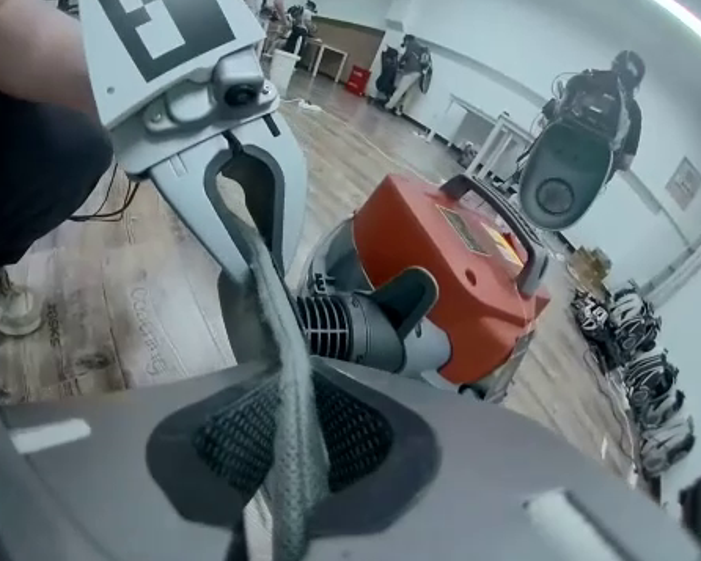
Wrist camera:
Please identify which of pixel column 484, row 233 and the inlet seen at column 343, row 322 is nearest the camera. Answer in a sentence.
=> The inlet seen at column 343, row 322 is closer to the camera.
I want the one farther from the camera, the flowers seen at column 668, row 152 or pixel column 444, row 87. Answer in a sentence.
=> The camera can't see the flowers from here.
Pixel column 349, row 206 closer than pixel column 403, row 32? Answer yes or no.
=> Yes.
Is pixel column 467, row 260 or is pixel column 322, row 112 the farther one from the camera? Answer in a sentence.
=> Pixel column 322, row 112 lies farther out.
